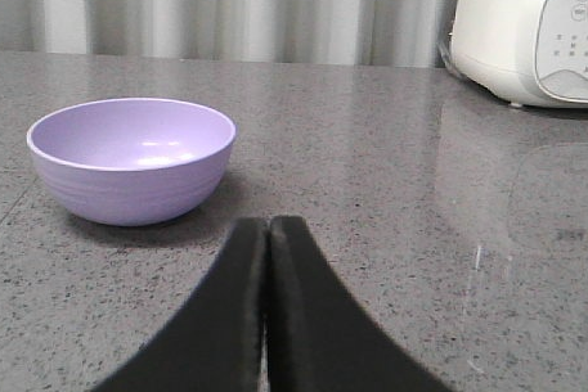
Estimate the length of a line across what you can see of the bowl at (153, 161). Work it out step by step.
Real span ≈ 11.7 cm
Opposite edges: (32, 161), (227, 161)
Span in pixels = 227 − 32 = 195 px
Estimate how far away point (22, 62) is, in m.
0.805
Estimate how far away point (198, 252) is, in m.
0.393
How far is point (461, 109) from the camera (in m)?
0.696
